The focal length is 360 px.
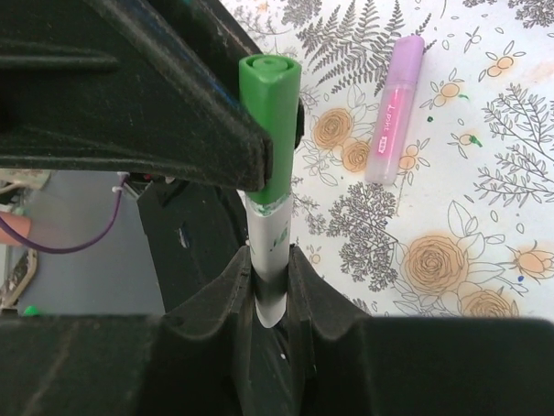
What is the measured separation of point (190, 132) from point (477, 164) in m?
0.224

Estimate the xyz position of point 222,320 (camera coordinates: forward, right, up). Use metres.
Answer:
(0.073, -0.011, -0.023)

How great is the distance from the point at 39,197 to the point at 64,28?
0.843 m

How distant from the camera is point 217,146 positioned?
0.230 feet

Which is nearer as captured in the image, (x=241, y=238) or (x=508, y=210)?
(x=508, y=210)

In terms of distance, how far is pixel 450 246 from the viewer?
0.232 metres

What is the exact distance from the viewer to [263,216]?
98mm

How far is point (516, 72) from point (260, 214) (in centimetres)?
23.4

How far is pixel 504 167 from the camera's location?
0.226 meters

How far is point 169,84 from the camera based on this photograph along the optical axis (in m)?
0.065

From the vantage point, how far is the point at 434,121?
263 mm

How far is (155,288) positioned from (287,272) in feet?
1.097

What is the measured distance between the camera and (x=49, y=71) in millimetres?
73

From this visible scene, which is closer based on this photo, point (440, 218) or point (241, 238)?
point (440, 218)

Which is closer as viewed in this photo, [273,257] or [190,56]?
[190,56]

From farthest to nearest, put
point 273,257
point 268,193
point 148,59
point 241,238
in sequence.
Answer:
point 241,238
point 273,257
point 268,193
point 148,59

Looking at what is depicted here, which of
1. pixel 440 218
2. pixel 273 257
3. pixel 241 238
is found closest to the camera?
pixel 273 257

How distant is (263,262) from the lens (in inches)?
4.48

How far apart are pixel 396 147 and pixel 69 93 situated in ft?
0.758

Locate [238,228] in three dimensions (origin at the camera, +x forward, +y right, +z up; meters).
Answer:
(0.361, -0.039, -0.021)

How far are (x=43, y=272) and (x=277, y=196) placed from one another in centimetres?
69.2

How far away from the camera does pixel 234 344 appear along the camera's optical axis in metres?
0.068

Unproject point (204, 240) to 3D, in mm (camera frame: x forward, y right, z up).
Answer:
(385, -77, -35)
